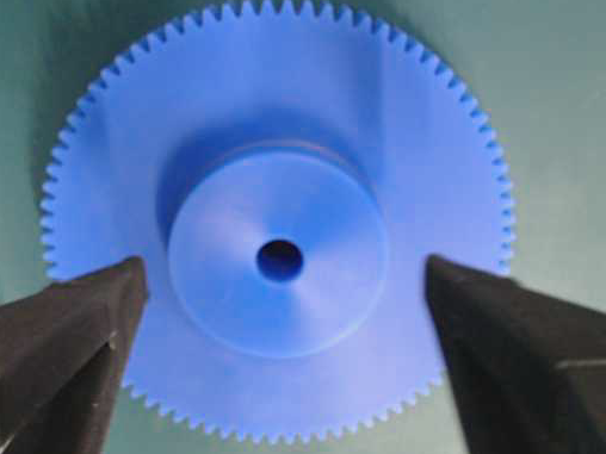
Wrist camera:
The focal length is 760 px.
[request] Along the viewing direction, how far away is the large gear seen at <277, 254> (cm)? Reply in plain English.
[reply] From the viewpoint of this photo, the large gear seen at <277, 254> is 20.4 centimeters away.
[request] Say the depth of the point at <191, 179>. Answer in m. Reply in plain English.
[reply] Along the camera's viewing axis, the point at <191, 179> is 0.194 meters out.
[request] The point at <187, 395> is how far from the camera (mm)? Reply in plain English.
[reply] From the viewpoint of this photo, the point at <187, 395> is 219 millimeters away.
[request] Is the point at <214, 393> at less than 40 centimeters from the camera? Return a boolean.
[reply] true
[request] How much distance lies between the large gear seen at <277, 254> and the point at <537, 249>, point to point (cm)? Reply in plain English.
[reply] Measured point to point, the large gear seen at <277, 254> and the point at <537, 249> are 7.6 centimeters apart.
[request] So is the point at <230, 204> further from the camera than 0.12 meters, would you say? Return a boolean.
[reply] true
